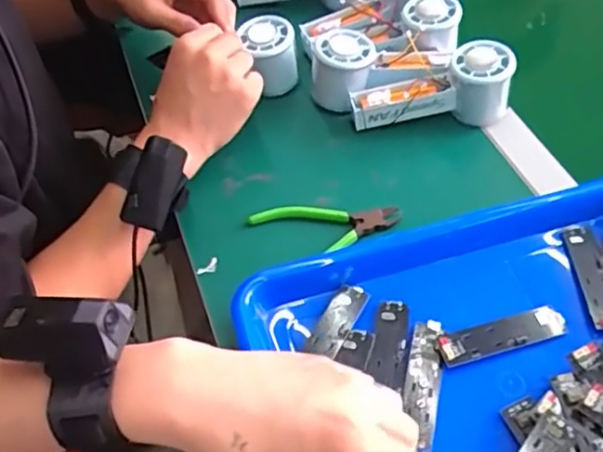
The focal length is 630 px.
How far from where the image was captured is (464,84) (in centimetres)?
57.1

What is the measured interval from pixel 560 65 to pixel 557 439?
161.6cm

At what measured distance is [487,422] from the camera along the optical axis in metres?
0.403

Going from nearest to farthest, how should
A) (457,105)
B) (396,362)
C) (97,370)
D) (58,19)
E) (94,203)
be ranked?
(97,370) → (396,362) → (94,203) → (457,105) → (58,19)

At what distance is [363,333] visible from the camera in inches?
17.35

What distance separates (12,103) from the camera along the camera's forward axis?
49.7 cm

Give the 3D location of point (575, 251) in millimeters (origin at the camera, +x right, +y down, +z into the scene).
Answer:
(211, 19, 476)

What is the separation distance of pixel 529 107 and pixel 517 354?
5.395ft

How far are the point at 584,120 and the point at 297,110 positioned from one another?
1565mm

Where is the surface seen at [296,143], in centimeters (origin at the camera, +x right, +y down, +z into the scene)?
(-0.4, -8.0, 60.6)

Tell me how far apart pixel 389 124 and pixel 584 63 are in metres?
1.399

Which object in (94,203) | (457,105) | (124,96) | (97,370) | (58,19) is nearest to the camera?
(97,370)

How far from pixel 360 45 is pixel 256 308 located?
28.0 cm

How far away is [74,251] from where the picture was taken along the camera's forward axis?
51.4 centimetres

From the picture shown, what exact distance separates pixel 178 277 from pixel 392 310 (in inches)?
12.30

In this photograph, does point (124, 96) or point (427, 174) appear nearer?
point (427, 174)

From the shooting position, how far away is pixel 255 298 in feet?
1.490

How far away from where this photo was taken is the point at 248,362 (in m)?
0.342

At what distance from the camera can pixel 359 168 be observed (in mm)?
569

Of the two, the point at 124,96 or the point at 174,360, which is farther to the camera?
the point at 124,96

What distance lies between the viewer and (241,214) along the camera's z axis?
0.543 meters

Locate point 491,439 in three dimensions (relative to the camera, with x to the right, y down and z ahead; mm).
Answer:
(121, 136, 397)

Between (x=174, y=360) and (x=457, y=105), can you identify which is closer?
(x=174, y=360)
